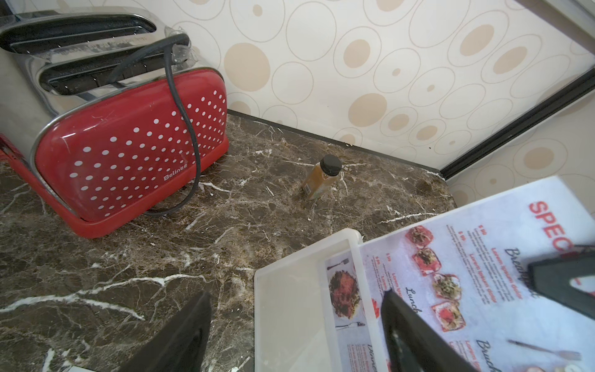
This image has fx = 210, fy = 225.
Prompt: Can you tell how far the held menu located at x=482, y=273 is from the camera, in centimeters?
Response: approximately 13.1 cm

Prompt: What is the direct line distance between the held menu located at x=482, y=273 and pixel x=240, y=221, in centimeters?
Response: approximately 34.9 cm

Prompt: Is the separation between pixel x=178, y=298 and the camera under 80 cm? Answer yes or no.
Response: yes

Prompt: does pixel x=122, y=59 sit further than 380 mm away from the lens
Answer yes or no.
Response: no

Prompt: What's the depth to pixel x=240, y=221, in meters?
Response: approximately 0.400 m

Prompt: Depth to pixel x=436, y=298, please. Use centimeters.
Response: approximately 14.0 cm

